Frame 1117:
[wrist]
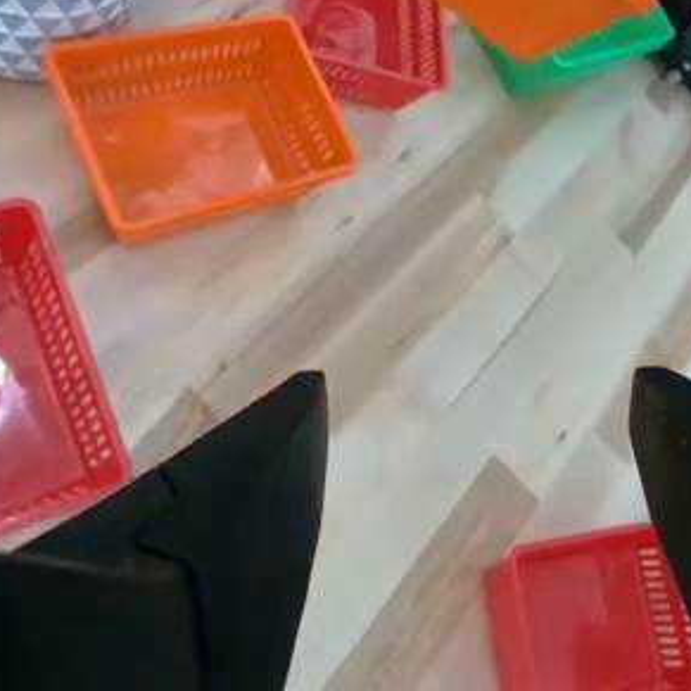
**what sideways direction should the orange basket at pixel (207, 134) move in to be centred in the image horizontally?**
Right

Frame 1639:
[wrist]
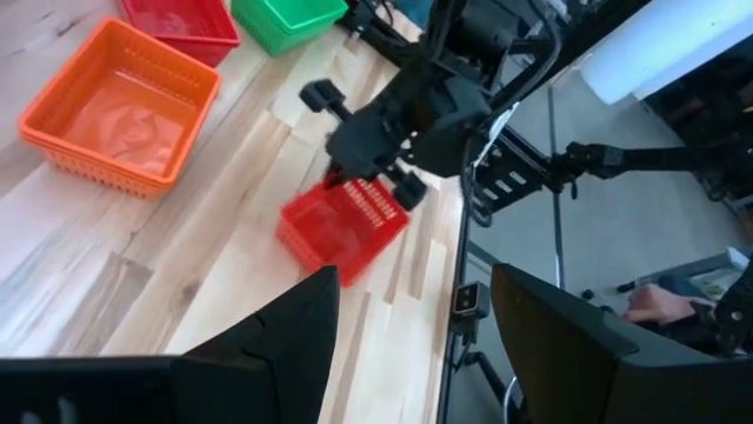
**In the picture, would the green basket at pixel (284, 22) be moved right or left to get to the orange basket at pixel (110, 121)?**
Left

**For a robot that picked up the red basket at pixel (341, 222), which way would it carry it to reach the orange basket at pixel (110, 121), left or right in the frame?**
Left

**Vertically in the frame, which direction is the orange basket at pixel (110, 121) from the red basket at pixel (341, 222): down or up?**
Up

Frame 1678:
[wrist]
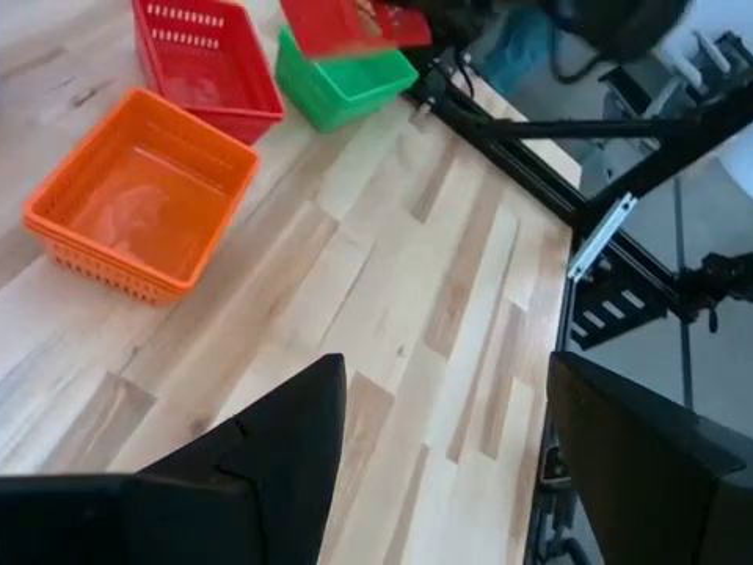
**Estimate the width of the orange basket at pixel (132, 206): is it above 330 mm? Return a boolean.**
False

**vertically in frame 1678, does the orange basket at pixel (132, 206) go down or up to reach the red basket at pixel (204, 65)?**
Up

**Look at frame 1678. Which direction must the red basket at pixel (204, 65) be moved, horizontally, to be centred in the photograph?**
Right

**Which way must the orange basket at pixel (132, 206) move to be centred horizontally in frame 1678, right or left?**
Right

